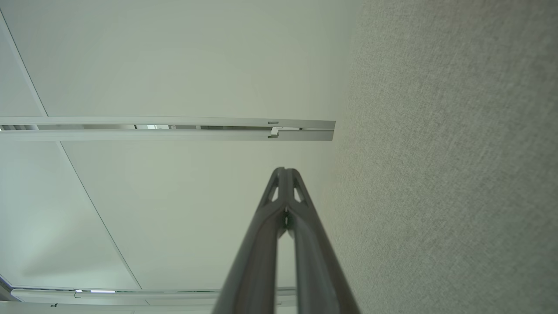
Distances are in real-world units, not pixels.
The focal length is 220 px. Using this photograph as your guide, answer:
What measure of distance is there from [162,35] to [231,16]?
12.5 centimetres

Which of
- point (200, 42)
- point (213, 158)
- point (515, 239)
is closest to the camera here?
point (515, 239)

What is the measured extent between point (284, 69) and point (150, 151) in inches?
13.27

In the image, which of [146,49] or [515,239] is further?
[146,49]

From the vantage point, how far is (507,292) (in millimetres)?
111

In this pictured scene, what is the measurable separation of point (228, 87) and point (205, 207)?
316mm

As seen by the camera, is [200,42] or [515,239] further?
[200,42]

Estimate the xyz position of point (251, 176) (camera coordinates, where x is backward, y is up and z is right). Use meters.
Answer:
(-0.533, -0.052, -0.065)

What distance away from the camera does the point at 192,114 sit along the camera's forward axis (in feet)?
1.42

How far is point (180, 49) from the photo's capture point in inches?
14.91

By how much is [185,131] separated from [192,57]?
0.487 ft

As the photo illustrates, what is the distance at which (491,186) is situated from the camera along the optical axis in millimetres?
123

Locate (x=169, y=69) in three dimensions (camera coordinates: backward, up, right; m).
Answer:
(-0.390, 0.157, -0.197)

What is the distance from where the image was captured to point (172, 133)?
17.89 inches

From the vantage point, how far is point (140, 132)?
1.511 feet

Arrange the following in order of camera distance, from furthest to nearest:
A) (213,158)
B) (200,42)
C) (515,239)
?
(213,158)
(200,42)
(515,239)

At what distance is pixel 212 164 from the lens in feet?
1.61

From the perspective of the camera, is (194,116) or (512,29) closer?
(512,29)

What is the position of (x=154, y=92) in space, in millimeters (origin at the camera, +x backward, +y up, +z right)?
(-410, 120, -236)

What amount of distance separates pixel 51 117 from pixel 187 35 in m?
0.40

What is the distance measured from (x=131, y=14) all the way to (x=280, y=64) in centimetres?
28.3

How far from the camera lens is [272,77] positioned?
0.42 meters

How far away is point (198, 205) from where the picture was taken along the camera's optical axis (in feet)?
1.80
